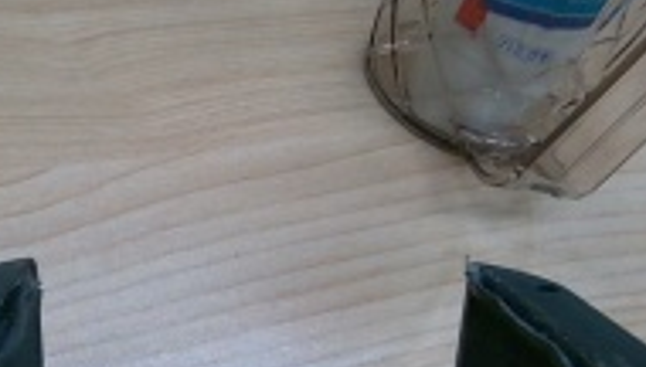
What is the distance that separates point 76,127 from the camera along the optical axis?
18.8 cm

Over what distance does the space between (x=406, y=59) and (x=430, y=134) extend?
0.023 meters

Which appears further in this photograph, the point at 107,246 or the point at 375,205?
the point at 375,205

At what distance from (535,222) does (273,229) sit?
0.079 m

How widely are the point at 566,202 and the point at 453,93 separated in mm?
48

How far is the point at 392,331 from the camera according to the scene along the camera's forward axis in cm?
17.8

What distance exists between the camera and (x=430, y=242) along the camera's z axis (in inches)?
7.97

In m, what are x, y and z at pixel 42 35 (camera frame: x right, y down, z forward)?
(-0.080, -0.043, 0.208)

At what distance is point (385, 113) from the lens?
0.234 metres

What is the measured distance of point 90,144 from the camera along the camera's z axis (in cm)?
18.6

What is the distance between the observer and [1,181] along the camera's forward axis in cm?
16.8

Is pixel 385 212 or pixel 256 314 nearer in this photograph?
pixel 256 314

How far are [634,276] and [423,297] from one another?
0.222ft

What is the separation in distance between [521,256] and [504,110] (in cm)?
4.0

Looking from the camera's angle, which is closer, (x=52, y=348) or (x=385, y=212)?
(x=52, y=348)

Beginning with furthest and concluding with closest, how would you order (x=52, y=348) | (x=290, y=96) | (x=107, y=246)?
(x=290, y=96) → (x=107, y=246) → (x=52, y=348)

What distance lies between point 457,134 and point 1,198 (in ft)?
0.424

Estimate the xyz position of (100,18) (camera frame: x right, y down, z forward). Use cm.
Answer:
(-6.7, -5.0, 22.2)

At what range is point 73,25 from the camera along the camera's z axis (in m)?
0.215

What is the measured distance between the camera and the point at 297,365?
0.162 metres

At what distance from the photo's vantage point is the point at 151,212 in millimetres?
177

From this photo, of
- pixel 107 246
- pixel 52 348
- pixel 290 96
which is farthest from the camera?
pixel 290 96

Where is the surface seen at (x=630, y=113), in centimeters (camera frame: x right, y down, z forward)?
(6.8, -1.5, 18.5)
